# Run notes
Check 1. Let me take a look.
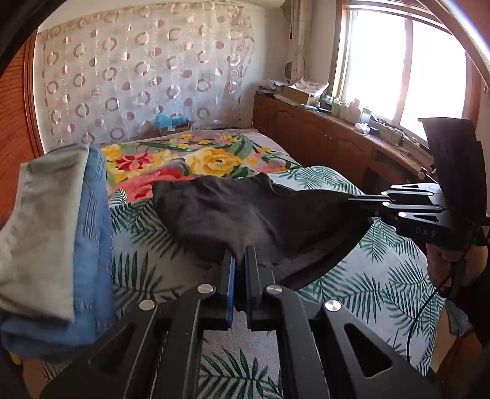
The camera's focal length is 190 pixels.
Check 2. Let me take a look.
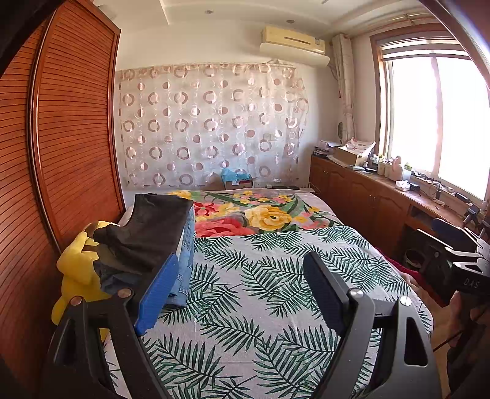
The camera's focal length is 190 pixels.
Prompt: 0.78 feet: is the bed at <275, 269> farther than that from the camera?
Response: yep

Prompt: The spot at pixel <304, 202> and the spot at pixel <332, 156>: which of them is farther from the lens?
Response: It's the spot at pixel <332, 156>.

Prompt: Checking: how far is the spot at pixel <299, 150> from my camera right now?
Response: 7.1 feet from the camera.

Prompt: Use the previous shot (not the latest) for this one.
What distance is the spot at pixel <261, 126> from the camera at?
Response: Looks like 6.5 feet.

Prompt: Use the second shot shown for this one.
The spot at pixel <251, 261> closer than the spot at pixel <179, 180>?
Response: yep

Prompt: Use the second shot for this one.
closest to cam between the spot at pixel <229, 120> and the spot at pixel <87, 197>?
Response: It's the spot at pixel <87, 197>.

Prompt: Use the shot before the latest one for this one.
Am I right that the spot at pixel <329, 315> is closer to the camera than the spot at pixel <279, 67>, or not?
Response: yep

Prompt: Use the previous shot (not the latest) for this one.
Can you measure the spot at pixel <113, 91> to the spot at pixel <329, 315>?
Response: approx 6.5 feet

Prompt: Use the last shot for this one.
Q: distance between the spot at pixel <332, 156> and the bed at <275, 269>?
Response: Straight line: 6.1 feet.

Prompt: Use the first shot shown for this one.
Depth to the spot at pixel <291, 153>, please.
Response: It's about 5.7 feet away.

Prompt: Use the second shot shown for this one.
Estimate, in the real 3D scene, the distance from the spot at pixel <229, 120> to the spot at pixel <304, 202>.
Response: Roughly 4.0 feet in a straight line.

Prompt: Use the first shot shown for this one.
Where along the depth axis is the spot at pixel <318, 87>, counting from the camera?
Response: Looks like 4.9 feet.

